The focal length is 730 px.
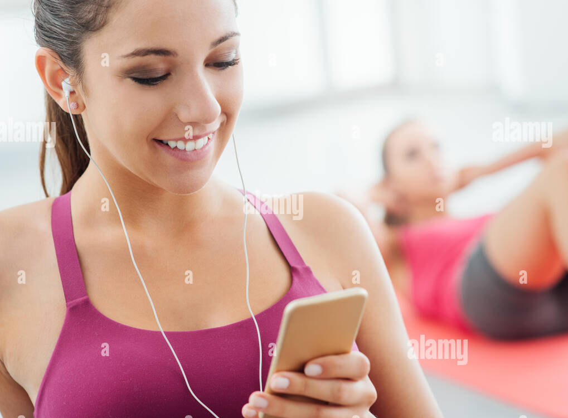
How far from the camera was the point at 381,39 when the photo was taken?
8.80m

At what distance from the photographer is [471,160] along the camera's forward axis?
5.17m

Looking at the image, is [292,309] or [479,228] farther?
[479,228]

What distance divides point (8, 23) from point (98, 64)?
22.9ft

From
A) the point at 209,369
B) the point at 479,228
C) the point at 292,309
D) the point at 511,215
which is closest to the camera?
the point at 292,309

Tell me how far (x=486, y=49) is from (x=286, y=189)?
3995 mm

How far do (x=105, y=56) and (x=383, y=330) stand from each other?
0.51 metres

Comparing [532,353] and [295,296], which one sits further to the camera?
[532,353]

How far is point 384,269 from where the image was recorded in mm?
1037

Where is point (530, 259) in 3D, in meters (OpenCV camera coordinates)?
(0.75, 0.15, 2.21)

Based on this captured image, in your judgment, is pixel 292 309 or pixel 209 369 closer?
pixel 292 309

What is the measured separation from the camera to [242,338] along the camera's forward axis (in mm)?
928

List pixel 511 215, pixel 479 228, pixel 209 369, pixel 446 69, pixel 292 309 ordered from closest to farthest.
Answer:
1. pixel 292 309
2. pixel 209 369
3. pixel 511 215
4. pixel 479 228
5. pixel 446 69

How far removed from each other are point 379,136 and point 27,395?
18.6 ft

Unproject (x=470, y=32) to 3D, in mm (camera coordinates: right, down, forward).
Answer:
(1980, -1875, 7829)

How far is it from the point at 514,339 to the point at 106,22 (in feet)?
6.26

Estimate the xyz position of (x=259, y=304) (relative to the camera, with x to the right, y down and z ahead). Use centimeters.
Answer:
(-3, 13, 97)

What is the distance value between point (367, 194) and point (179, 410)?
6.97 feet

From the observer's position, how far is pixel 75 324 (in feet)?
2.99

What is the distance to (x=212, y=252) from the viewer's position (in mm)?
1027

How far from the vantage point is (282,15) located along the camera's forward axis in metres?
8.31

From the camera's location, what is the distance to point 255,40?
8182 millimetres

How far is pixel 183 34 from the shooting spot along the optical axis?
835 millimetres
